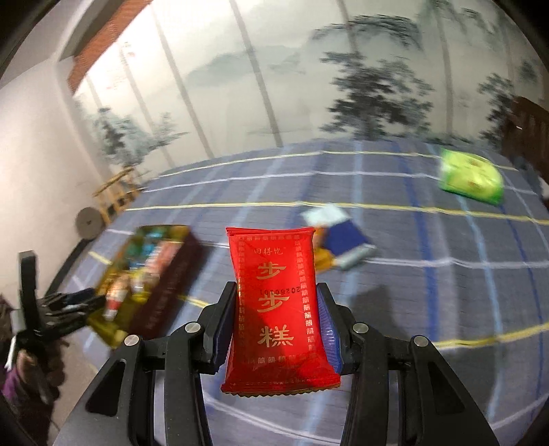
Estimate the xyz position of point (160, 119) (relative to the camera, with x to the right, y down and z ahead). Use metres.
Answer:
(-0.839, -0.829, 1.216)

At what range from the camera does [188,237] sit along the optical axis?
31.6cm

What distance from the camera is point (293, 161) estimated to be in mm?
514

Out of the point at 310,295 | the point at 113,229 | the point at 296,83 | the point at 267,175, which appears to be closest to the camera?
the point at 310,295

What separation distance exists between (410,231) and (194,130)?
137.7cm

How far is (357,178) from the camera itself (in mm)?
388

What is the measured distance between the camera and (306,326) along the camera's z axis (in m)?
0.095

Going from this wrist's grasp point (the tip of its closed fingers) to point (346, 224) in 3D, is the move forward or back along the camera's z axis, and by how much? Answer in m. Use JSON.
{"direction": "forward", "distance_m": 0.159}

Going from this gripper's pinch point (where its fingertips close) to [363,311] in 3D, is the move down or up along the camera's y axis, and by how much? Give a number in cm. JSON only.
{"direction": "down", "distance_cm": 5.0}

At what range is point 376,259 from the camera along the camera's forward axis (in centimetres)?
25.0

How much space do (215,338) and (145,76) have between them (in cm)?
168.4

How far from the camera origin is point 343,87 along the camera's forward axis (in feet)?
2.570

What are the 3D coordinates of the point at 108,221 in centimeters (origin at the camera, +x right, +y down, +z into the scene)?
(-124.7, -8.2, 121.7)

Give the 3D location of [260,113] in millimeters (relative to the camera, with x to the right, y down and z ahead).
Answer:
(-83, -649, 1023)

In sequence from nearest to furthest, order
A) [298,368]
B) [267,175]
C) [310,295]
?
[298,368], [310,295], [267,175]

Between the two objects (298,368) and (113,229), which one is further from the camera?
(113,229)

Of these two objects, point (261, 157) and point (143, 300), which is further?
point (261, 157)

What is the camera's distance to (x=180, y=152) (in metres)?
1.397

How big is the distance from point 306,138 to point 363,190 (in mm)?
822

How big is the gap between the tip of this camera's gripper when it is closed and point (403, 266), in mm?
189

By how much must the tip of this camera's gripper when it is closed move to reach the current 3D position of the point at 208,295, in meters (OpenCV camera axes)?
(-0.097, 0.052, 0.152)

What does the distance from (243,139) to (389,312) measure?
1213mm

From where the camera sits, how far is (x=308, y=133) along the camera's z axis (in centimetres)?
103.1

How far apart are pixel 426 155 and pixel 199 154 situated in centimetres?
136.2

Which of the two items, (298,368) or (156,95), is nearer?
(298,368)

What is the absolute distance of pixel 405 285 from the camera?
8.30 inches

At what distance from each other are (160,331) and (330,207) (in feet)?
1.056
